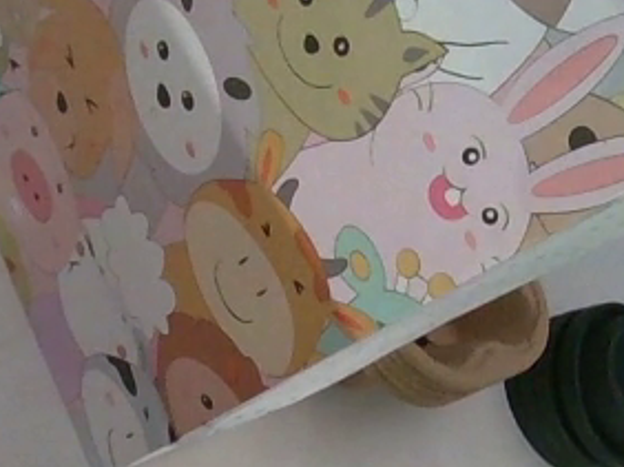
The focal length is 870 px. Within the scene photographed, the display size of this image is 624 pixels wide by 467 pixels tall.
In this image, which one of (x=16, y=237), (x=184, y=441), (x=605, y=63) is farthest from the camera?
(x=16, y=237)

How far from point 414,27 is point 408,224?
0.138 feet

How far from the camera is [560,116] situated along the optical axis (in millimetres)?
175

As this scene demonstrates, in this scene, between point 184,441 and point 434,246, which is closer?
point 434,246

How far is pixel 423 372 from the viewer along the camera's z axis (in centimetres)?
36.0

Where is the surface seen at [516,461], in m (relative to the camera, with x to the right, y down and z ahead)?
(0.108, 0.121, 0.468)

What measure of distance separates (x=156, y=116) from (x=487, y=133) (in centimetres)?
10.6

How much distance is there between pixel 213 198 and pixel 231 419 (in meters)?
0.075

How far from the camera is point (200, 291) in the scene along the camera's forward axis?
0.256 m

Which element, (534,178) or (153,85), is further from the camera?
(153,85)

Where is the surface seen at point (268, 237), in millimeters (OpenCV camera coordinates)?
(-12, 1, 232)

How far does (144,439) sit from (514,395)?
0.821 ft

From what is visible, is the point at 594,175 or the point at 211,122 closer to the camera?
the point at 594,175

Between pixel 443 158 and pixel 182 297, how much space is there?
0.103 metres

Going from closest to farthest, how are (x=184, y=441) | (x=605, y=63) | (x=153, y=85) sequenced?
(x=605, y=63), (x=153, y=85), (x=184, y=441)

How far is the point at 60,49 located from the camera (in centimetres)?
28.2

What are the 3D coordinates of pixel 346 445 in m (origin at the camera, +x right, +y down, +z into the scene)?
(0.016, 0.099, 0.403)

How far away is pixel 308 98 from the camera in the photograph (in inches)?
8.36

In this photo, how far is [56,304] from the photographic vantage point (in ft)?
1.048

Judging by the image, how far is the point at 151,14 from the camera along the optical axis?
0.245m

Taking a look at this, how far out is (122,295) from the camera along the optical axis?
286 mm

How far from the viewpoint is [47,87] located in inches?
11.51
